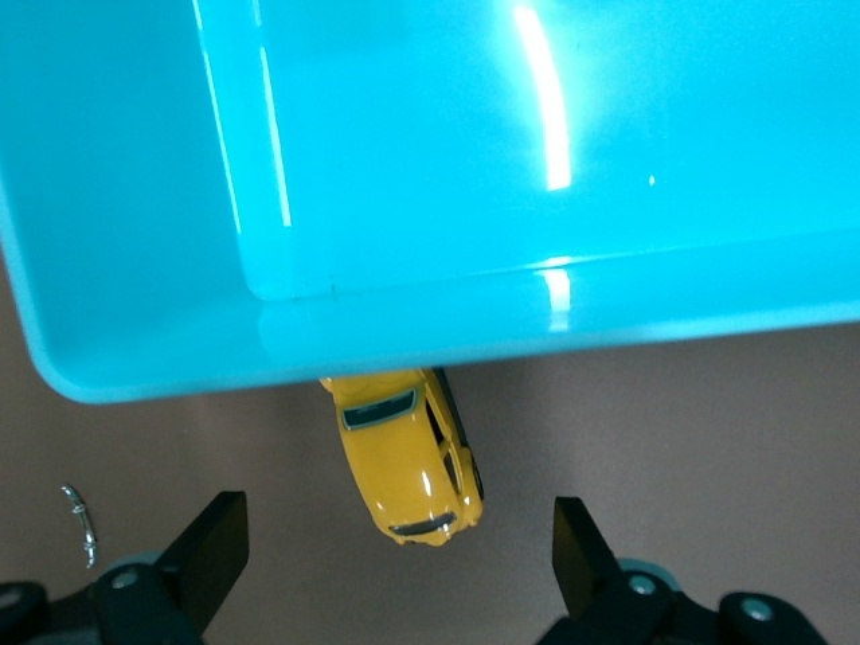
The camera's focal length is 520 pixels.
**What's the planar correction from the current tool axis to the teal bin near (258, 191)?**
Left 6.2 centimeters / up 11.4 centimeters

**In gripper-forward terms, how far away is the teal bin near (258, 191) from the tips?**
5.9 centimeters

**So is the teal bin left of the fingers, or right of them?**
Left

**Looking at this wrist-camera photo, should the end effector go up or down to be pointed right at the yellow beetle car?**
Up

